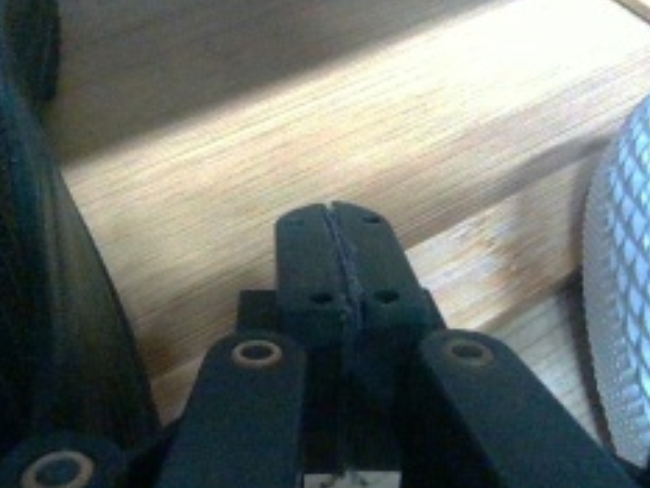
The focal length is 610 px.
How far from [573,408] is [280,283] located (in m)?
0.064

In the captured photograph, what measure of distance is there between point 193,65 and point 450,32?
7.0cm

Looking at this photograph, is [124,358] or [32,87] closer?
[124,358]

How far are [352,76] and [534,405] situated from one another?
0.111 meters

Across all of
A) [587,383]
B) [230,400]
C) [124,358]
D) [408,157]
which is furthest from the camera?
[408,157]

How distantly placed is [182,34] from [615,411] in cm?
13.5

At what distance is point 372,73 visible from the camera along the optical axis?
157 millimetres

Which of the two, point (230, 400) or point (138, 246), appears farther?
point (138, 246)

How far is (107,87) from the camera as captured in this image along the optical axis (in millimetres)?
149

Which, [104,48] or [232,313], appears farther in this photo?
[104,48]

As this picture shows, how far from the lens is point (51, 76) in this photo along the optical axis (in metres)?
0.146

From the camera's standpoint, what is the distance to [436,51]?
16.3 cm

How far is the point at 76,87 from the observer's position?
14.9 cm

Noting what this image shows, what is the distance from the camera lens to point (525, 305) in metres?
0.120

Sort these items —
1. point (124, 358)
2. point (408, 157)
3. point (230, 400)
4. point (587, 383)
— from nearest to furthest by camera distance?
point (230, 400)
point (124, 358)
point (587, 383)
point (408, 157)

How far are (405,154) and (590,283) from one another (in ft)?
0.162

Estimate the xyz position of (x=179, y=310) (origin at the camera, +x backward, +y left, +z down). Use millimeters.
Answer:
(-116, 28, 13)

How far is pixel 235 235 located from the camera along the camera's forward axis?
0.126 meters

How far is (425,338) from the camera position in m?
0.075

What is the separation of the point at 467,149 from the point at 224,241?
6.1 centimetres

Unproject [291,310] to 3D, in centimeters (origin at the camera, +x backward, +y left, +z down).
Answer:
(-7.7, 0.4, 0.9)

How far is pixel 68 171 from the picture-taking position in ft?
0.437

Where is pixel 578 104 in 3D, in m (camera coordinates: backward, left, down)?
(-0.154, -0.062, -0.034)
